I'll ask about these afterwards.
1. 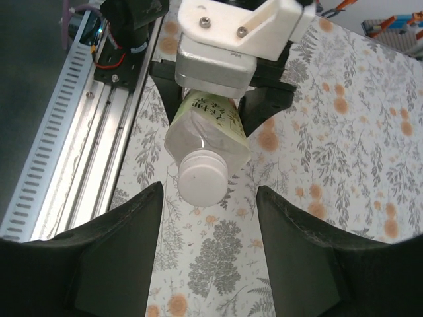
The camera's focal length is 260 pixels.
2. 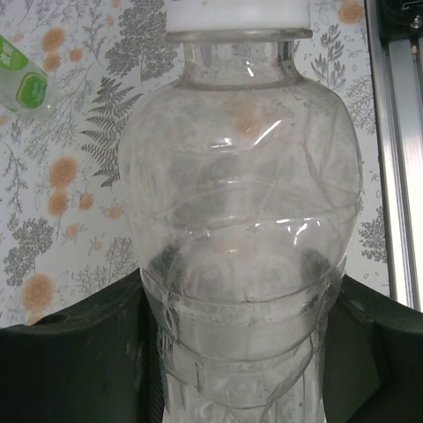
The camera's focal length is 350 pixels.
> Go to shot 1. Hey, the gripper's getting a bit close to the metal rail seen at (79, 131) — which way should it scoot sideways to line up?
left
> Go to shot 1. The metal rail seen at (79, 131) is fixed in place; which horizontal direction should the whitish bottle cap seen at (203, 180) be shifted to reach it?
left
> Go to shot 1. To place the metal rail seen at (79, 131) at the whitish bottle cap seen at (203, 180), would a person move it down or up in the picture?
down
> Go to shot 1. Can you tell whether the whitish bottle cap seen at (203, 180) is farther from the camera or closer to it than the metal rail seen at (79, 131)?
closer
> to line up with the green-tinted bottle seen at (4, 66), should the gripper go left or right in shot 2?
left
